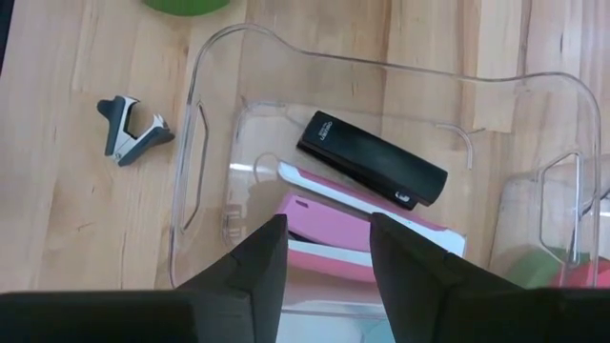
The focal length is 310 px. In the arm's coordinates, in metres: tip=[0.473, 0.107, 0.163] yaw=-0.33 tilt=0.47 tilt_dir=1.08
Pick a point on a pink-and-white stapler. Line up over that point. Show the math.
Pink-and-white stapler: pixel (362, 237)
Going straight down, the gripper lands at: (301, 213)
Error right in the picture: about 0.049 m
Error up in the picture: about -0.019 m
Picture right, in the arm's axes = (cos(yaw), sin(yaw)) = (cos(-0.33), sin(-0.33)) = (0.946, -0.324)
Picture up, in the arm's axes = (-sin(yaw), cos(yaw)) = (0.324, 0.946)
Move = error right * picture right + error up * picture up = 0.049 * (0.946, -0.324) + (-0.019) * (0.324, 0.946) = (0.040, -0.034) m
New position = tip + move = (0.473, 0.107) + (0.040, -0.034) = (0.513, 0.073) m
Distance to move = sqrt(0.040^2 + (-0.034)^2) = 0.052 m
Lined up to begin with (within 0.02 m)? 0.052 >= 0.02, so no
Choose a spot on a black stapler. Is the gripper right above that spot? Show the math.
Black stapler: pixel (371, 163)
Going straight down, the gripper lands at: (301, 213)
Error right in the picture: about 0.052 m
Error up in the picture: about 0.039 m
Picture right, in the arm's axes = (cos(yaw), sin(yaw)) = (cos(-0.33), sin(-0.33)) = (0.946, -0.324)
Picture up, in the arm's axes = (-sin(yaw), cos(yaw)) = (0.324, 0.946)
Move = error right * picture right + error up * picture up = 0.052 * (0.946, -0.324) + 0.039 * (0.324, 0.946) = (0.062, 0.020) m
New position = tip + move = (0.473, 0.107) + (0.062, 0.020) = (0.535, 0.127) m
Distance to move = sqrt(0.062^2 + 0.020^2) = 0.065 m
Lined up (within 0.02 m)? 0.065 >= 0.02, so no
